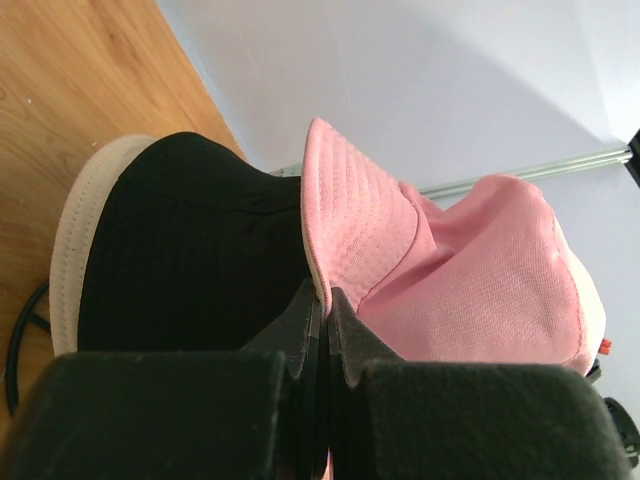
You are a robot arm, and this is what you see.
In this image, the depth of pixel x=343, y=348 is roughly 8.5 cm.
As far as I can tell, pixel x=361, y=58 is 68.1 cm from the camera.
Seen from the camera, pixel x=441, y=140 lies at a depth of 90.7 cm.
Checking pixel x=580, y=431 against pixel x=71, y=141, the one with less depth is pixel x=580, y=431.
Depth-wise, of pixel x=446, y=200 and pixel x=396, y=284, the nearer is pixel x=396, y=284.
Between pixel x=446, y=200 and pixel x=361, y=58, the distance is 52.0 cm.
